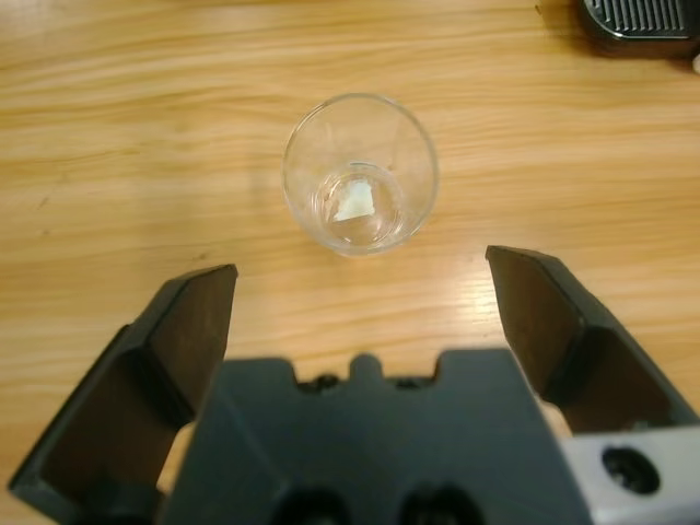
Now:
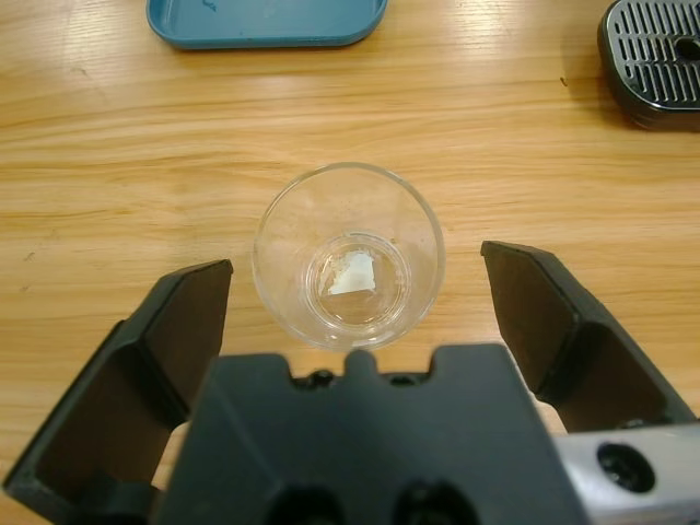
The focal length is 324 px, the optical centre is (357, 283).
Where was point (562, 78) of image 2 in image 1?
[537, 5]
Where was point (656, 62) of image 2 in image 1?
out of view
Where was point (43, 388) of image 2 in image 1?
[81, 322]
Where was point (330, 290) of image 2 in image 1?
[336, 217]
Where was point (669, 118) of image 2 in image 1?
[628, 46]
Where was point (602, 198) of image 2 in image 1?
[567, 122]
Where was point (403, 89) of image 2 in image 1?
[389, 16]
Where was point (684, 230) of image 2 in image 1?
[634, 149]
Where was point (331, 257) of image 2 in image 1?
[335, 187]
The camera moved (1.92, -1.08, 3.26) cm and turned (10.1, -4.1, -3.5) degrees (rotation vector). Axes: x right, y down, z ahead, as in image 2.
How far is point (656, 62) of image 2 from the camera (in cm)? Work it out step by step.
Same point in image 1: out of view, so can't triangulate
Depth by eye ~ 18.4 cm
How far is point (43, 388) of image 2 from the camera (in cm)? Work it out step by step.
Same point in image 1: (81, 322)
Lens distortion: too large to triangulate
Depth by eye ~ 20.4 cm
